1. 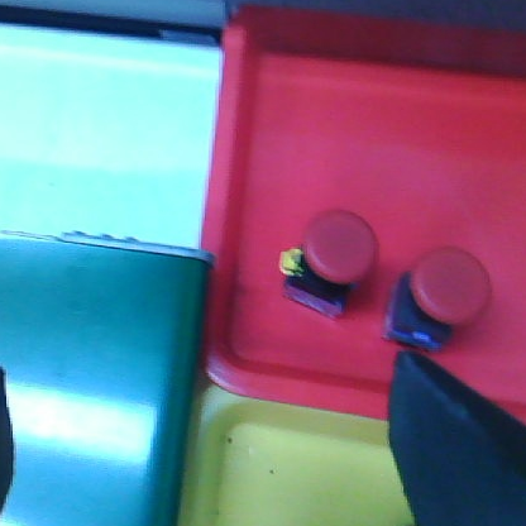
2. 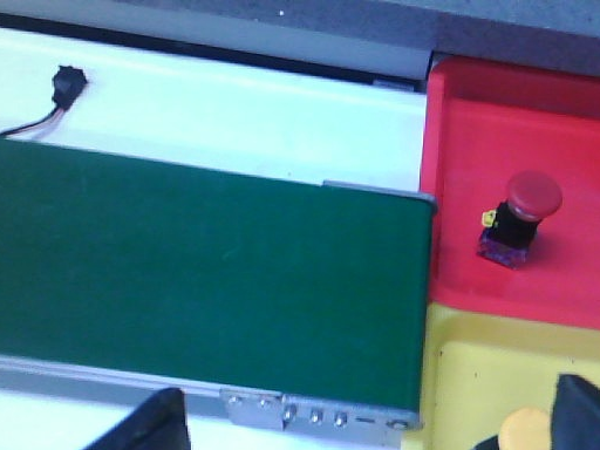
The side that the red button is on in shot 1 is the right.
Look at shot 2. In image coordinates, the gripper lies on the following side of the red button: left.
